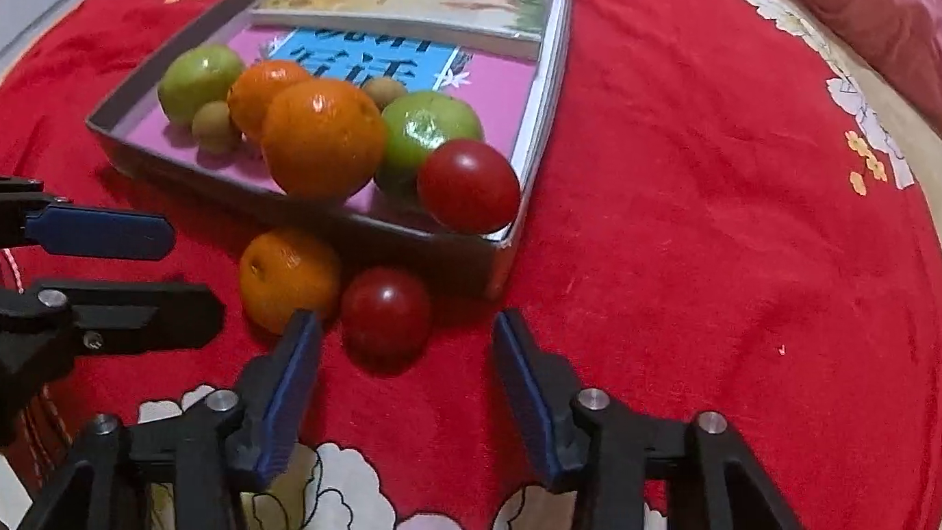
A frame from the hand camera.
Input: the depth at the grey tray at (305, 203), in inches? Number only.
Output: 5.3
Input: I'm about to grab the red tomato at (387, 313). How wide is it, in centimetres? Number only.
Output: 3.1
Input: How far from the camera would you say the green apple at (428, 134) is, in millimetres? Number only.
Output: 143
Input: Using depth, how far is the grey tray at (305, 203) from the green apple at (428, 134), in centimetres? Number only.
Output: 4.7
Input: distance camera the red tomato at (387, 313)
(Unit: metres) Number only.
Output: 0.127
